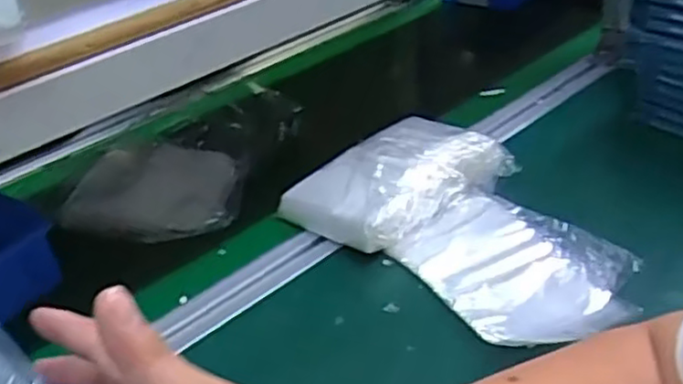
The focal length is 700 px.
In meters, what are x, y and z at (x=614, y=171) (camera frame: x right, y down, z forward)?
(0.262, -0.020, 0.671)

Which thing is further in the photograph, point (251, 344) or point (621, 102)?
point (621, 102)

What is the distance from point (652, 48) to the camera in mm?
647

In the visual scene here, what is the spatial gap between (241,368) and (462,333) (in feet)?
0.519

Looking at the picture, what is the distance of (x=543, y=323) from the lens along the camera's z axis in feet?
1.636

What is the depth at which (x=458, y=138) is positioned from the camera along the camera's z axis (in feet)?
2.078

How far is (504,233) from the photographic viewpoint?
591 mm

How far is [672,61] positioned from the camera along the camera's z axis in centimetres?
63.7

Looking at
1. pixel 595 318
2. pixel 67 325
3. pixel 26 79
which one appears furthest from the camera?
pixel 595 318

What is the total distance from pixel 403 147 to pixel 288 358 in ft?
0.738

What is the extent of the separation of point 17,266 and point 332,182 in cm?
26.7

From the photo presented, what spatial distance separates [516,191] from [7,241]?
437mm

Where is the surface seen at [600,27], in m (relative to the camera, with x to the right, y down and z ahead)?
(0.314, -0.199, 0.846)

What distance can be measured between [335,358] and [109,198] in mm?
275

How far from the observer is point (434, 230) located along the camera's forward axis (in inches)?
23.14

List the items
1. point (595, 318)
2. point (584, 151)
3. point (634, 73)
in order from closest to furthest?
point (595, 318) → point (584, 151) → point (634, 73)

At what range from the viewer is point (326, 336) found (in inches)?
20.41

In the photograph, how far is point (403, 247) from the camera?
57.2 centimetres

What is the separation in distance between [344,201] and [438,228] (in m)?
0.083

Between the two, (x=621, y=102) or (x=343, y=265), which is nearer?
(x=343, y=265)

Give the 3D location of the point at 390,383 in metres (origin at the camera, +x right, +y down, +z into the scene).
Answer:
(0.033, 0.131, 0.478)

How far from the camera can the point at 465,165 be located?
61.4 cm
